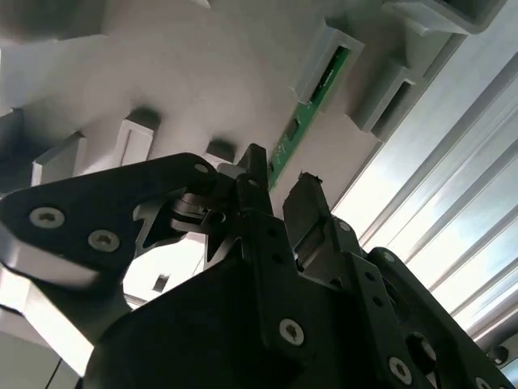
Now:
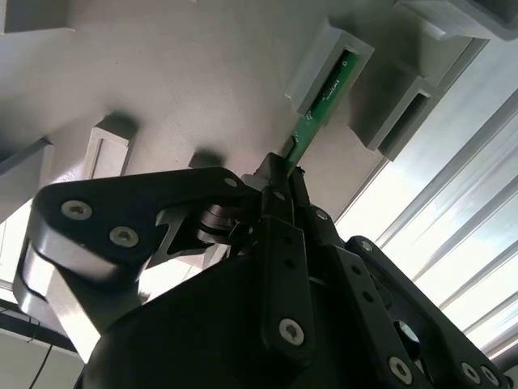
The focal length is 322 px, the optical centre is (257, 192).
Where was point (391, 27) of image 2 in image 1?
[379, 25]
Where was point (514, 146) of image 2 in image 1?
[496, 128]
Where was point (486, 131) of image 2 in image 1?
[470, 115]
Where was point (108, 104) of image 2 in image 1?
[136, 100]
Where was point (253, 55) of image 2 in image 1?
[261, 53]
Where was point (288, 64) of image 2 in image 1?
[291, 60]
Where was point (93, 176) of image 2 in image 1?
[121, 164]
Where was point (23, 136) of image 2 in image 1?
[60, 130]
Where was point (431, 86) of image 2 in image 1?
[416, 75]
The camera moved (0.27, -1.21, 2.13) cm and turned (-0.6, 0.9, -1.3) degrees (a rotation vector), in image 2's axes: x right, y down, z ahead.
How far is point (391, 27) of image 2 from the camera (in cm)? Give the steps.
In image 1: (379, 25)
Lens distortion: small
With the camera's turn undone = (379, 25) rotated by (0.6, -0.9, 1.3) degrees = (378, 24)
Disparity in x = 378 − 391 = -13 px
Pixels from centre = 378 − 257 = 121 px
Depth = (focal length × move right − pixels from centre × move ahead) / disparity = (322 × 0.27 − 121 × 2.13) / (-13) = (86.94 − 257.73) / (-13) = -170.79 / (-13) = 13.1 cm
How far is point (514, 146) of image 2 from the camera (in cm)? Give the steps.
In image 1: (496, 128)
Lens distortion: small
With the camera's turn undone = (496, 128) rotated by (0.6, -0.9, 1.3) degrees = (490, 131)
Disparity in x = 490 − 514 = -24 px
Pixels from centre = 490 − 257 = 233 px
Depth = (focal length × move right − pixels from centre × move ahead) / disparity = (322 × 0.27 − 233 × 2.13) / (-24) = (86.94 − 496.29) / (-24) = -409.35 / (-24) = 17.1 cm
